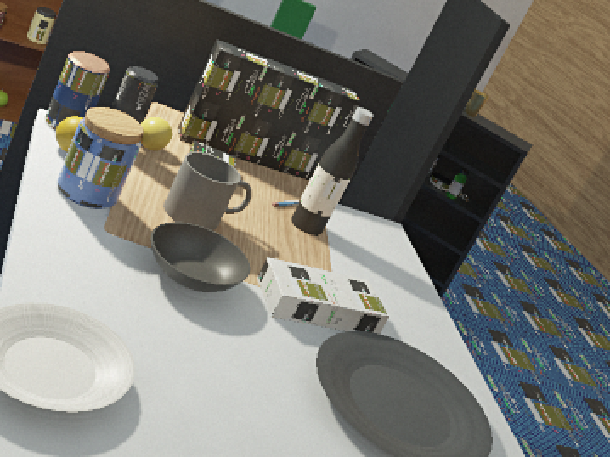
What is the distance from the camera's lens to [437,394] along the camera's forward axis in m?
1.20

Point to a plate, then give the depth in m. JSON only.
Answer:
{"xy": [403, 401], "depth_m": 1.151}

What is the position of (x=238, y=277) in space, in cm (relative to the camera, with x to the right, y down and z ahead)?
(-9.0, 6.7, 119.8)

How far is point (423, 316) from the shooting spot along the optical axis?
1393 millimetres

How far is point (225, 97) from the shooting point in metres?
1.54

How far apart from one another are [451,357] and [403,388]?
165 mm

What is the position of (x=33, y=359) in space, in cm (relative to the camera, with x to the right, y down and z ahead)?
(-28.0, 13.4, 92.8)

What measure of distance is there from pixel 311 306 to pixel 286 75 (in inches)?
20.22

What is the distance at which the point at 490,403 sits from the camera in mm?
1251

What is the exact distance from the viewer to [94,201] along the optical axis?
1.23 m

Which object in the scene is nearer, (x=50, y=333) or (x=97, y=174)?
(x=50, y=333)

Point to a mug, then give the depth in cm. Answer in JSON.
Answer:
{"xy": [204, 192], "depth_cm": 128.1}

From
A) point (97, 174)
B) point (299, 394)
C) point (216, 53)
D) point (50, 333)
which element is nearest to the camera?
point (50, 333)

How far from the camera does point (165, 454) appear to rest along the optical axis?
2.945ft

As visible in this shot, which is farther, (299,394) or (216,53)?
(216,53)

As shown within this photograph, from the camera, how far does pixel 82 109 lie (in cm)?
137.8

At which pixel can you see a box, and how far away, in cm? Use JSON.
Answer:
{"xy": [265, 111], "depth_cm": 157.1}

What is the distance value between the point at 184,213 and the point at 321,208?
25.5cm

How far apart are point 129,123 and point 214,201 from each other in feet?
0.56

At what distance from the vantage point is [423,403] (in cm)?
116.8

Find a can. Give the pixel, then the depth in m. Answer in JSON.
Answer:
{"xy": [77, 87], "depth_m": 1.355}
